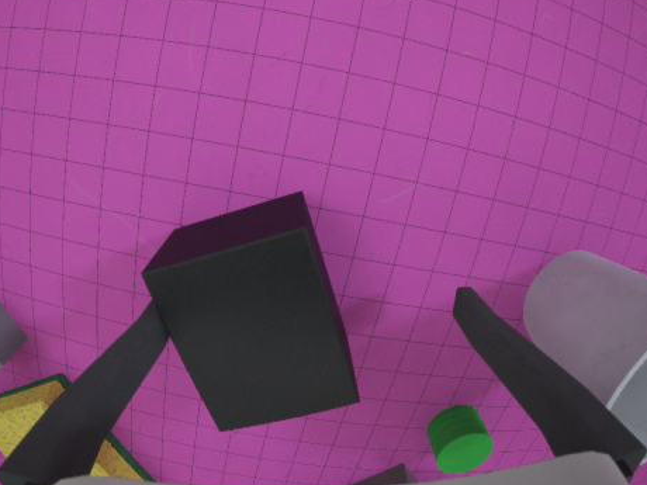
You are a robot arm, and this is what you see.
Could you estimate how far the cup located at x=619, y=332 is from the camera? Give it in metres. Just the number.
0.122
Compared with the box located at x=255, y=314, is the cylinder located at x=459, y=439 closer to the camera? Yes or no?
No
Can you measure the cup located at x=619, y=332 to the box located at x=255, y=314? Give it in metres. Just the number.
0.118
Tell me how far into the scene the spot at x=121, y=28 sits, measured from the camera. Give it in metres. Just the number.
0.138
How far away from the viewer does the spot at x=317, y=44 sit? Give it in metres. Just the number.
0.146
